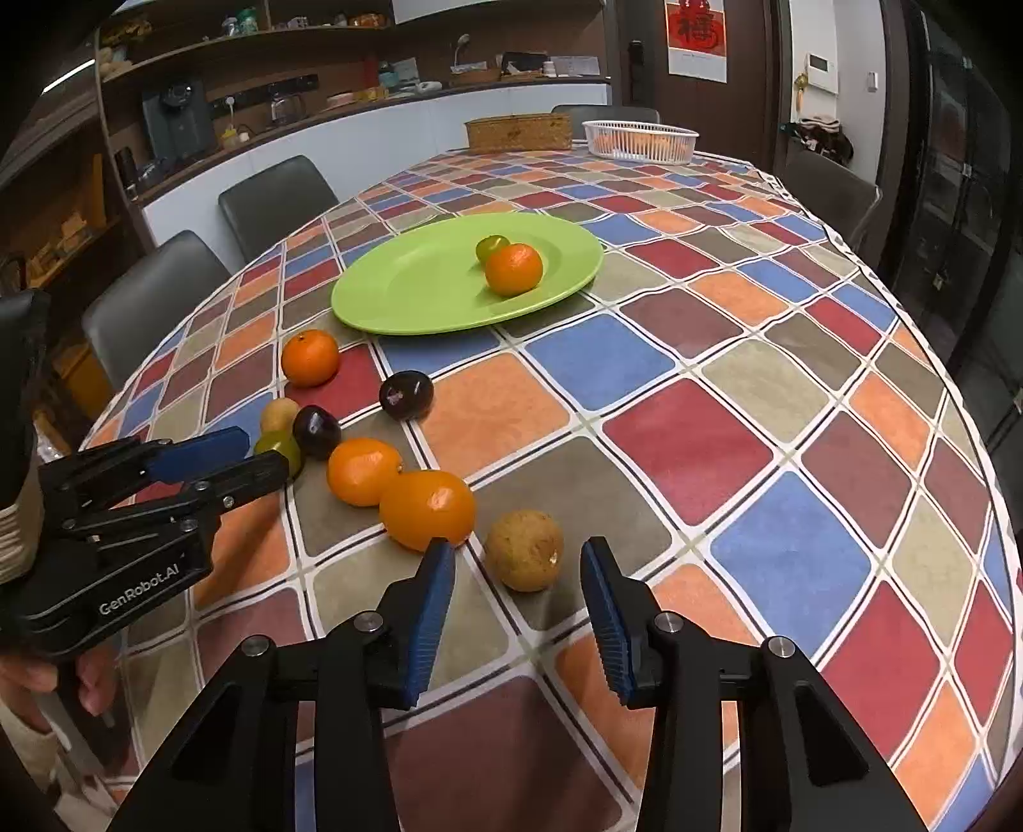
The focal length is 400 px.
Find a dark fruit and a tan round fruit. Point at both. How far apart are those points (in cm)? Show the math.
Dark fruit: pixel (406, 394), depth ~ 18.9 cm
Tan round fruit: pixel (523, 547), depth ~ 12.8 cm
Gap across the image ~ 8.1 cm
Depth gap = 18.9 - 12.8 = 6.1 cm
Distance = sqrt(gap across the image**2 + depth gap**2) = sqrt(8.1**2 + 6.1**2) = 10.1 cm
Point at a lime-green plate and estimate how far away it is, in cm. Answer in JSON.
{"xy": [417, 284], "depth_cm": 29.7}
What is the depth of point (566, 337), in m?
0.237
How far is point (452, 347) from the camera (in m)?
0.239
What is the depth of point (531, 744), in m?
0.103
